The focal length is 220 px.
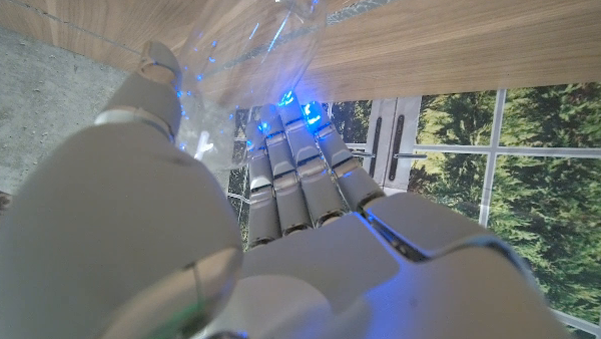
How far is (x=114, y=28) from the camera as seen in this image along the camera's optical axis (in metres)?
0.40

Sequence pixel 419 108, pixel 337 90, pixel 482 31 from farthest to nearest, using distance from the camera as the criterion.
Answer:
pixel 337 90 → pixel 419 108 → pixel 482 31

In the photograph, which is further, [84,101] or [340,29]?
[84,101]

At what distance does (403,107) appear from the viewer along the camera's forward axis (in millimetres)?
466

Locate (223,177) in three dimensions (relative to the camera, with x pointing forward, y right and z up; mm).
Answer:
(925, -324, -30)

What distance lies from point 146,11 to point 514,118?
1.864ft

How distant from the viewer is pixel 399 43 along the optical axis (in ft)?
0.98

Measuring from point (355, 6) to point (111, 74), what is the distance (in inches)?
28.62

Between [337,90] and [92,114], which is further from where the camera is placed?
[92,114]

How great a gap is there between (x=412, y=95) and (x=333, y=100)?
0.595ft

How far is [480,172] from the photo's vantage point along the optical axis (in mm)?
375

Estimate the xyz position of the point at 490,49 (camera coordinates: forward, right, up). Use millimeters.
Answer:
(283, 223, 130)

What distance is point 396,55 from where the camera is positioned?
32.8 centimetres

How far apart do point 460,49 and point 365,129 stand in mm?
237

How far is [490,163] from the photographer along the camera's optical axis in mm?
368

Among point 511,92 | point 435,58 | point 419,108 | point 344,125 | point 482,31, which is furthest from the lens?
point 344,125

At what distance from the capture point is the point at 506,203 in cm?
35.0

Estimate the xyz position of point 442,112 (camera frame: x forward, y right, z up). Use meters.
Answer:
(0.422, 0.253, 0.093)

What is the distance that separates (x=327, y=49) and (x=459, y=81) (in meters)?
0.21

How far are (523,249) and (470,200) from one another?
0.08 metres

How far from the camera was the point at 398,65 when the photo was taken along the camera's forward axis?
0.35 metres

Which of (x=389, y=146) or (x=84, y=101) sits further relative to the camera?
(x=84, y=101)

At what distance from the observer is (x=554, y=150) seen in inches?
12.87
